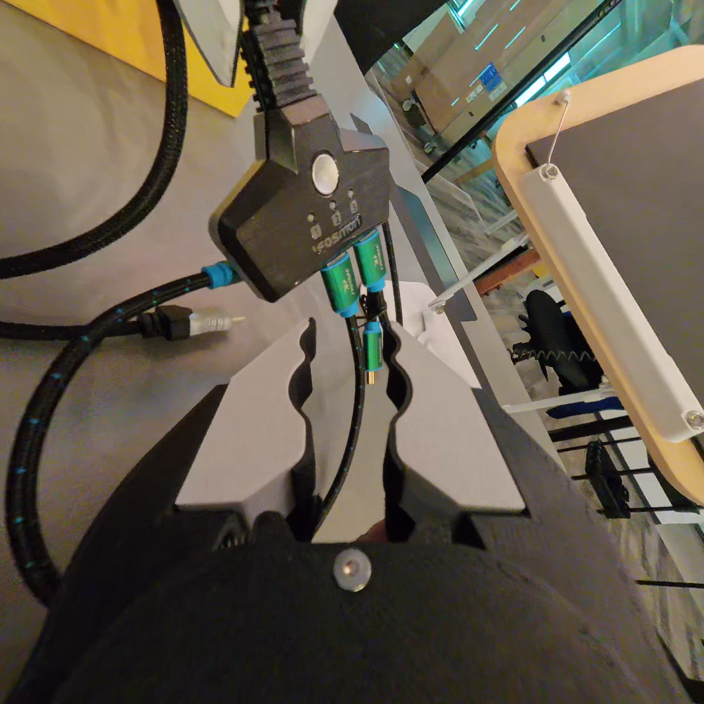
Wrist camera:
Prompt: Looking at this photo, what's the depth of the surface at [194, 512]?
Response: Approximately 2.4 in

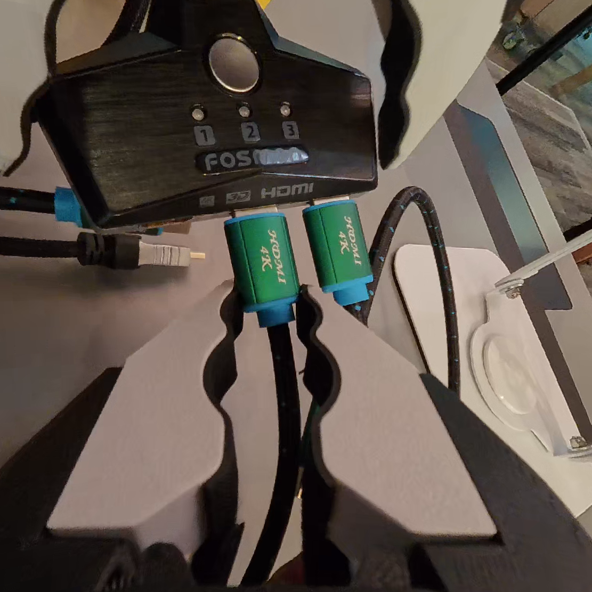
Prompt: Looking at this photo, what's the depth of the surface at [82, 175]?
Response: Approximately 4.0 in

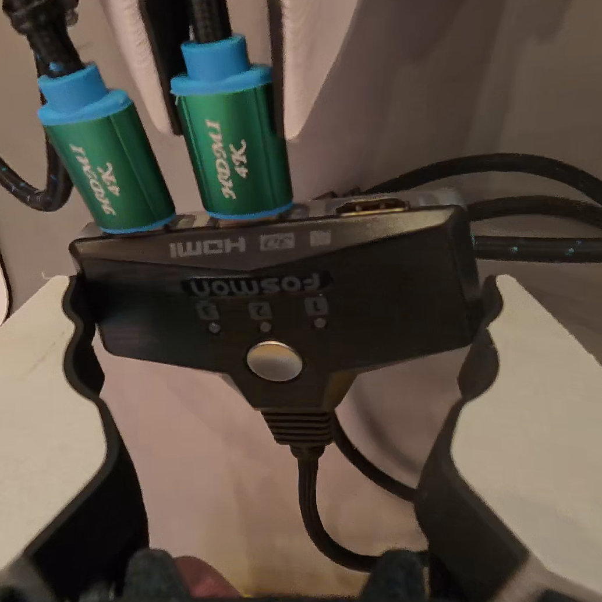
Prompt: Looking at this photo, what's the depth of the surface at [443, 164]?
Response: Approximately 8.2 in

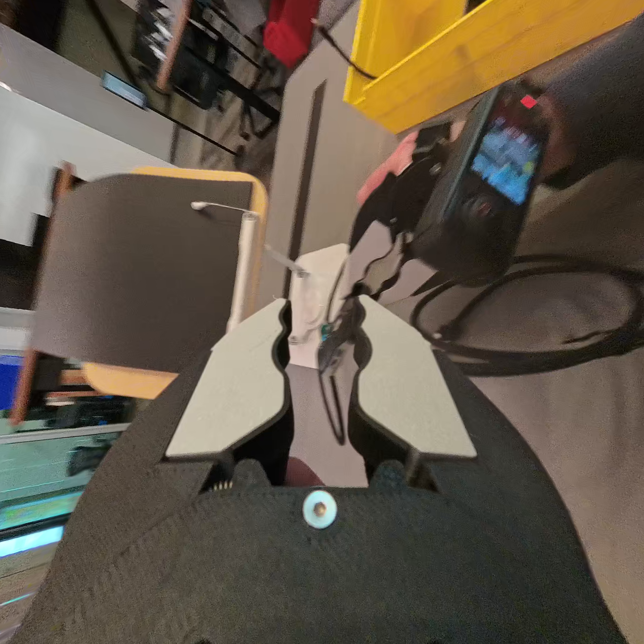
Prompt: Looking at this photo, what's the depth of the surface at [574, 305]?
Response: Approximately 9.5 in

